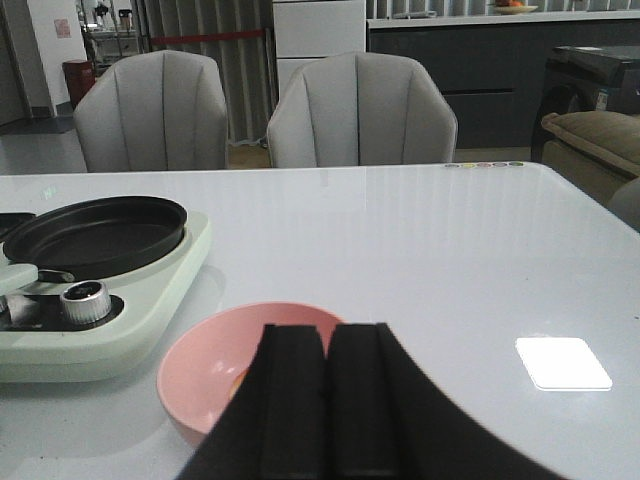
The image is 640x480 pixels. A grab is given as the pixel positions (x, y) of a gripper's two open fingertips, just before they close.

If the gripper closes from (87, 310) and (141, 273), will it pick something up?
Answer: No

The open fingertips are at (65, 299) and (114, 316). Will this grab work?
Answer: Yes

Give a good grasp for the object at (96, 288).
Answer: [[47, 319], [126, 297]]

